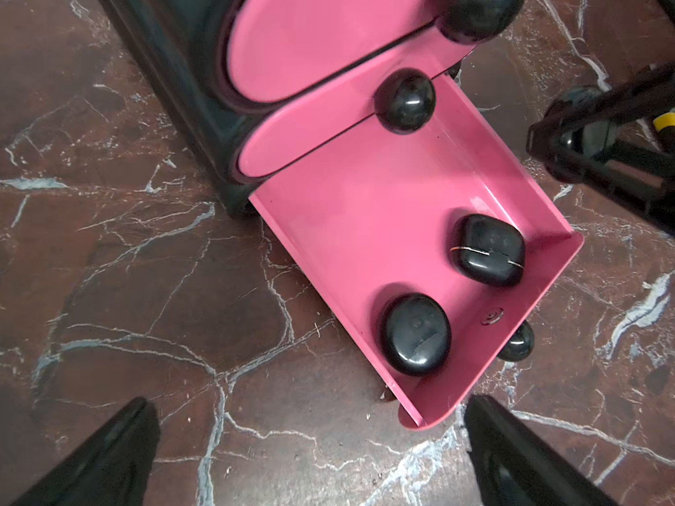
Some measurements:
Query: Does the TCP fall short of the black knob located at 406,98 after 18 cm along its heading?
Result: nope
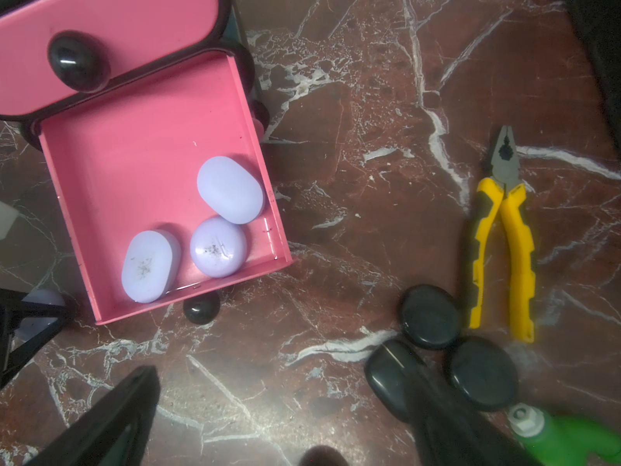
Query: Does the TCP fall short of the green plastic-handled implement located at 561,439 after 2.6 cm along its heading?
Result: yep
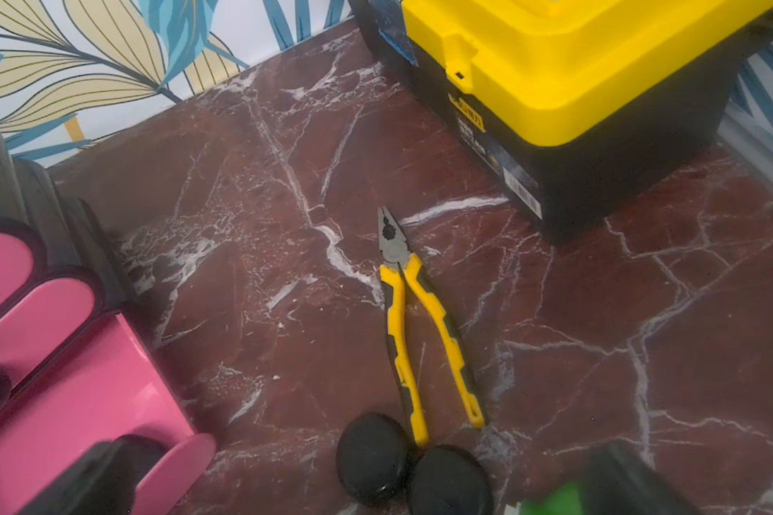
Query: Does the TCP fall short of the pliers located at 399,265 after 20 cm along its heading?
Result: yep
